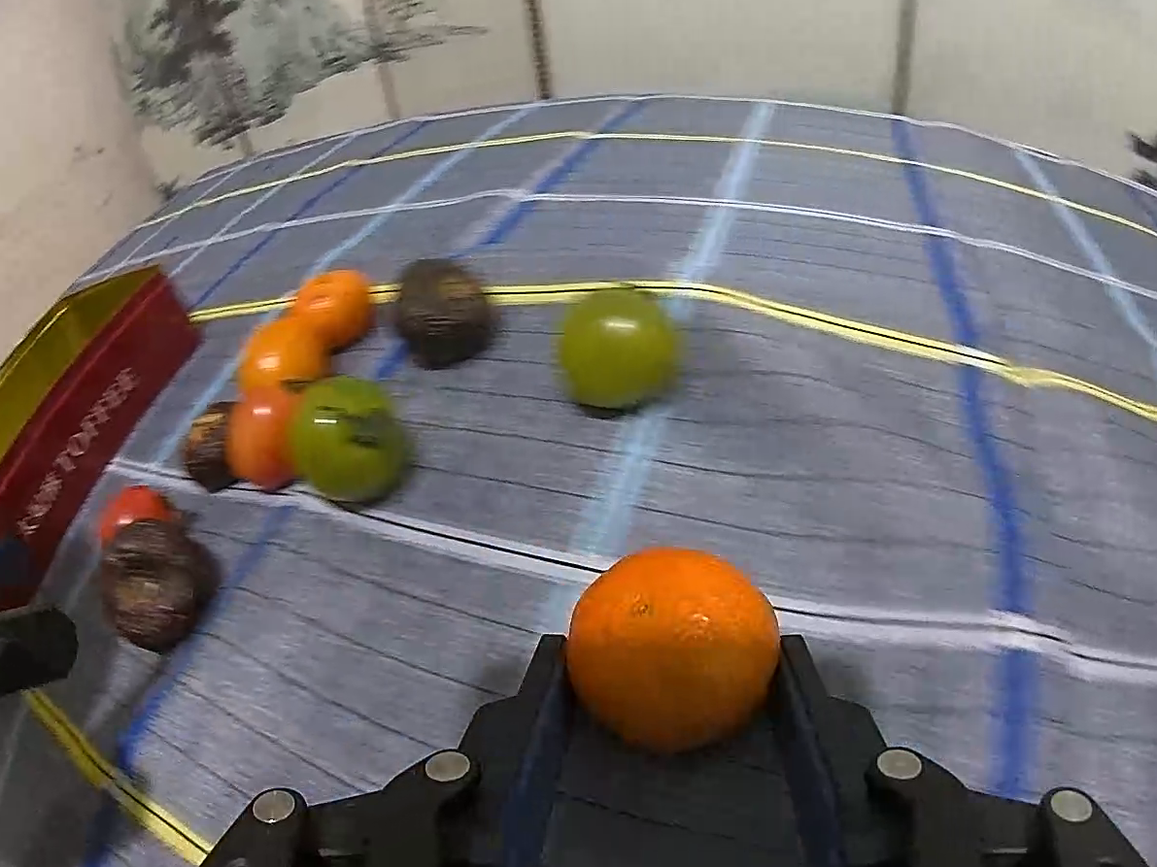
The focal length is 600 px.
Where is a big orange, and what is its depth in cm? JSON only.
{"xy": [675, 644], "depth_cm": 9.6}
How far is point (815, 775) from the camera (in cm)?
7.7
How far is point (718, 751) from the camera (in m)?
0.115
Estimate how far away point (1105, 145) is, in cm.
49.6
